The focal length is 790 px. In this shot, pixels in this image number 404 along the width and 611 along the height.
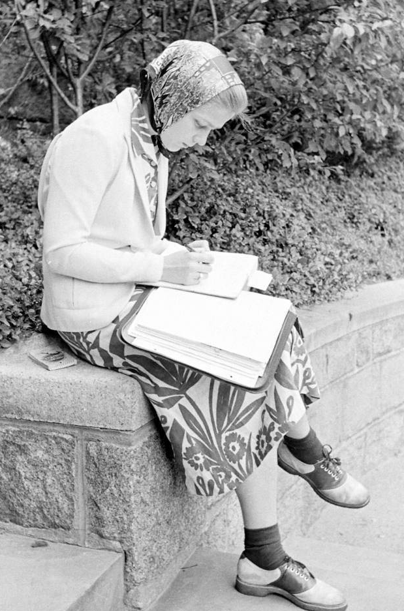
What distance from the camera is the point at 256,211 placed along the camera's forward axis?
4.51 m

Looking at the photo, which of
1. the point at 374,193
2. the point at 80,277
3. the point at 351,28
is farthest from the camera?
the point at 374,193

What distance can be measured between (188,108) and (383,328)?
268cm

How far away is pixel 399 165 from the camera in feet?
21.5

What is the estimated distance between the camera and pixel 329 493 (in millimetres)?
2707

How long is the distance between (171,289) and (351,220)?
3520 mm

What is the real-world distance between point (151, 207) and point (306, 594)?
1.29 metres

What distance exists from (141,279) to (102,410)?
399mm

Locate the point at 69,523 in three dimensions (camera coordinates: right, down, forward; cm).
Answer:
(-40, 66, 237)

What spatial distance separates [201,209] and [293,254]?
56 cm

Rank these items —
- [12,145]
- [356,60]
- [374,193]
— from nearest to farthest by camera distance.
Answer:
[356,60] → [12,145] → [374,193]

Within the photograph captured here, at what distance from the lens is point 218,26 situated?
14.6 feet

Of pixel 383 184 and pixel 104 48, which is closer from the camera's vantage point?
pixel 104 48

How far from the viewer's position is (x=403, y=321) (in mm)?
4890

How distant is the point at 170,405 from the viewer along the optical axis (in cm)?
231

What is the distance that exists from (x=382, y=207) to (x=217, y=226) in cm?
200

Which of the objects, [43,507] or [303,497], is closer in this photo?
[43,507]

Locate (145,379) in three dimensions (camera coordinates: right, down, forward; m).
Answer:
(-0.17, 0.22, 2.31)

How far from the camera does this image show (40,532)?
2402mm

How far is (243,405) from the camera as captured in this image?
2324mm

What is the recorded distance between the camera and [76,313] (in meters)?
2.34

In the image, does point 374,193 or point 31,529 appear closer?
point 31,529

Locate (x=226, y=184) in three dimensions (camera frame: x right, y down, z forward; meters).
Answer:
(0.14, -0.71, 4.59)
